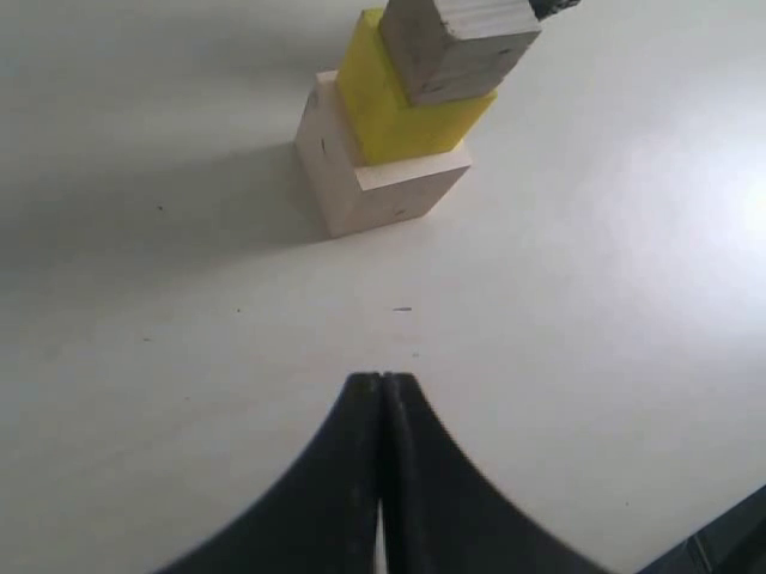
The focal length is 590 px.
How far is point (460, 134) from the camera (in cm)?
34.7
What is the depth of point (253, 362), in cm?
36.5
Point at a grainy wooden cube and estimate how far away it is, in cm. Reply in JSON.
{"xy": [453, 48], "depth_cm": 25.6}
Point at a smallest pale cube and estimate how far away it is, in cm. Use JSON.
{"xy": [360, 196], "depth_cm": 34.8}
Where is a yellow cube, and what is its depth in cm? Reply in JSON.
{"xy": [395, 130], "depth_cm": 31.4}
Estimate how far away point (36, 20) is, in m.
0.403
